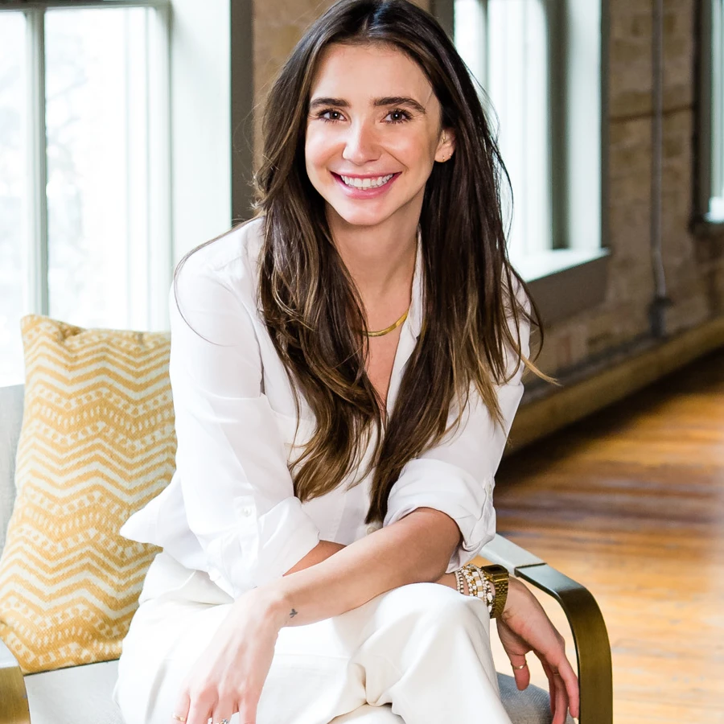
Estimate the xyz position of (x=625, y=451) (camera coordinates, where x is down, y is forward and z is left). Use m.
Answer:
(0.37, 8.96, -1.08)

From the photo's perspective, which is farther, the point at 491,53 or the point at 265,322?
the point at 491,53

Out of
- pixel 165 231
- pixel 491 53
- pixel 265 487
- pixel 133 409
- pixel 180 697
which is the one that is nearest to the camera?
pixel 180 697

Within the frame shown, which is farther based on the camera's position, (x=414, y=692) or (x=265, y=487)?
(x=265, y=487)

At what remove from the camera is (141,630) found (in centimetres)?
299

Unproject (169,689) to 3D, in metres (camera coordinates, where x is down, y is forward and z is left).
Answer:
(0.41, 2.77, 0.24)

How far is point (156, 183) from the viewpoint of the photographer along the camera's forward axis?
18.9ft

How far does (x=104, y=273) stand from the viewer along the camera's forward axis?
18.7ft

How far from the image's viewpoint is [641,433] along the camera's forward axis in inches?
374

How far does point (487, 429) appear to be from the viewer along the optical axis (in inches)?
130

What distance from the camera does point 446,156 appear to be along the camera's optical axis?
3353 mm

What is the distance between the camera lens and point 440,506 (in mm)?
3104

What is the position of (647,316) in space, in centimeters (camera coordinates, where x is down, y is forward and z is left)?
(-24, 1137, -148)

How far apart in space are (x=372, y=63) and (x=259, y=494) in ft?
2.03

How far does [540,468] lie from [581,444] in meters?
0.68

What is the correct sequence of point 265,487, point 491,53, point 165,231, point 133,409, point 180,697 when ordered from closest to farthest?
point 180,697 < point 265,487 < point 133,409 < point 165,231 < point 491,53

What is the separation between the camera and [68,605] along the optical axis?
335 centimetres

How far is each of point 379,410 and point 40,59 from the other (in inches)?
85.3

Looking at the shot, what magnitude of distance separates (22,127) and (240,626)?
2835 millimetres

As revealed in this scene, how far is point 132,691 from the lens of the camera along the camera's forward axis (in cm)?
285

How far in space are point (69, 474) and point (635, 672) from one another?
7.27 feet

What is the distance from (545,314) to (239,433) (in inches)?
240

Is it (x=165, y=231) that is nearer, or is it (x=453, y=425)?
(x=453, y=425)
